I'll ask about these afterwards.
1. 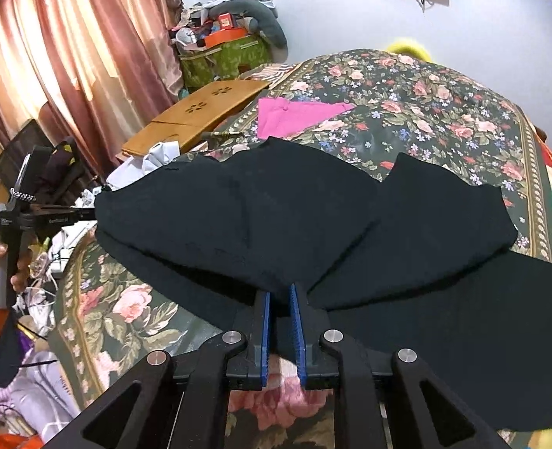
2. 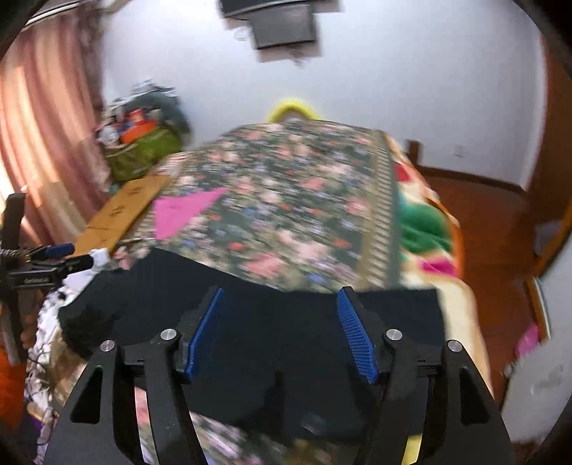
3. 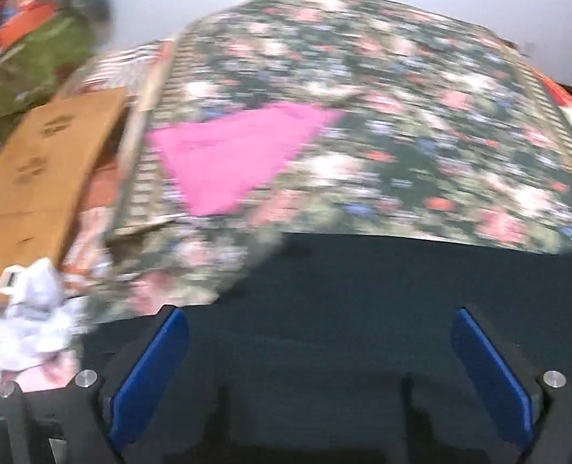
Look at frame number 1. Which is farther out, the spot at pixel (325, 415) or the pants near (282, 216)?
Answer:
The pants near (282, 216).
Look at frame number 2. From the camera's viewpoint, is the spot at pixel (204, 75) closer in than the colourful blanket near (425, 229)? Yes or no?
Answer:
No.
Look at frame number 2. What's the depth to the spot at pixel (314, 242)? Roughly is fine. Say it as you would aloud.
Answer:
Thirty-nine centimetres.
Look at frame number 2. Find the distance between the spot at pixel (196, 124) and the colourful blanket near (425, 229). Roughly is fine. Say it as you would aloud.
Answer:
One hundred seventy-eight centimetres.
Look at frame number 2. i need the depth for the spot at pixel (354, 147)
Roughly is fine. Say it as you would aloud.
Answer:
Fifty-six centimetres.
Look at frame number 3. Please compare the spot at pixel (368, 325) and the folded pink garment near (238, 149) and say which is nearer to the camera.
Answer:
The spot at pixel (368, 325).
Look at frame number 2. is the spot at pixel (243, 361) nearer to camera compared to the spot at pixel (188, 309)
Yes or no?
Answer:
Yes.
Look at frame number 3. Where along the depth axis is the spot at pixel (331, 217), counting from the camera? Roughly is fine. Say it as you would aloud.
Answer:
Thirty-two centimetres.
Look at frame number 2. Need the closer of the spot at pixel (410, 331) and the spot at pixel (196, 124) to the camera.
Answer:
The spot at pixel (410, 331).
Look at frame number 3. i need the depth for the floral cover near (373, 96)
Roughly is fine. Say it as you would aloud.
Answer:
Forty-one centimetres.
